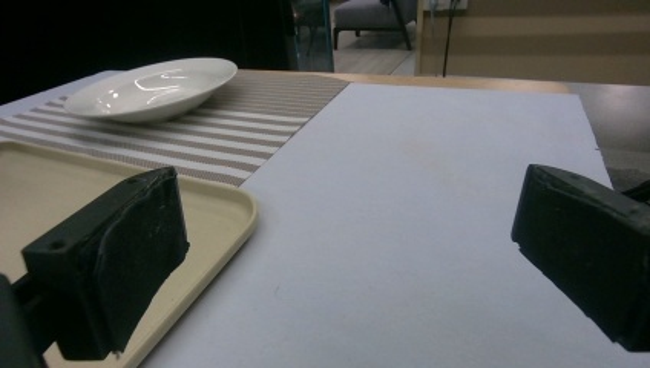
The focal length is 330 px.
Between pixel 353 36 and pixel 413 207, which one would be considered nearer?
pixel 413 207

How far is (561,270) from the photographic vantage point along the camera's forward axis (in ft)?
0.254

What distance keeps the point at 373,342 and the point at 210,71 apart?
1.443 feet

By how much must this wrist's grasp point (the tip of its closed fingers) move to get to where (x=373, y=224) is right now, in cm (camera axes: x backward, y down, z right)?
(-11.2, 2.1, 2.4)

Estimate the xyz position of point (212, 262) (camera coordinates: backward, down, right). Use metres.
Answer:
(-0.193, 0.046, -0.065)

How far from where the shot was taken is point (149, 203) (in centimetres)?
7.5

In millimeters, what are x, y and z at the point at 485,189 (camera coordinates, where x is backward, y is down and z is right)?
(-244, 4, 118)

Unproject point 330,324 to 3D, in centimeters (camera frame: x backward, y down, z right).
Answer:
(-16.8, 7.1, 0.3)

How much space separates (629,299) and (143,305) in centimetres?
9.8

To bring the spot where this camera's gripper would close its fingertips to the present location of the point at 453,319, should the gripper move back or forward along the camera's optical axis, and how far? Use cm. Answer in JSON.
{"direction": "forward", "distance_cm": 5.0}

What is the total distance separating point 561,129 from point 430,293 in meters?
0.232

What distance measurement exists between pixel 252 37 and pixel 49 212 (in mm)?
1357

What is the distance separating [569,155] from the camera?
26.8 cm

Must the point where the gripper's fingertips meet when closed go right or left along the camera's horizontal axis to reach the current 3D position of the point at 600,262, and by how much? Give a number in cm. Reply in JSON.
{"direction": "right", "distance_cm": 4.8}

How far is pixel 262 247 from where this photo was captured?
218 mm

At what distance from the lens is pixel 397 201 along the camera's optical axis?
0.795 ft

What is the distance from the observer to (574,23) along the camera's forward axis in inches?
46.98

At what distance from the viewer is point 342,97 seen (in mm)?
422

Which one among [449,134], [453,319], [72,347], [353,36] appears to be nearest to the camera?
[72,347]

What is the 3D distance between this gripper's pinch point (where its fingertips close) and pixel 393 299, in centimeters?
8.8

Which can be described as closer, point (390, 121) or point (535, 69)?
point (390, 121)

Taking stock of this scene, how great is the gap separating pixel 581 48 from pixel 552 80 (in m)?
0.136

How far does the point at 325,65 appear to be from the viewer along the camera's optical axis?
2.122 metres

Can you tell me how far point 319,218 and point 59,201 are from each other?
22.7cm

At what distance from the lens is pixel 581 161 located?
259 millimetres

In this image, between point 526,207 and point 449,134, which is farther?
point 449,134

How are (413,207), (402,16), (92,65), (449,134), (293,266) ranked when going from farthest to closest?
(402,16)
(92,65)
(449,134)
(413,207)
(293,266)
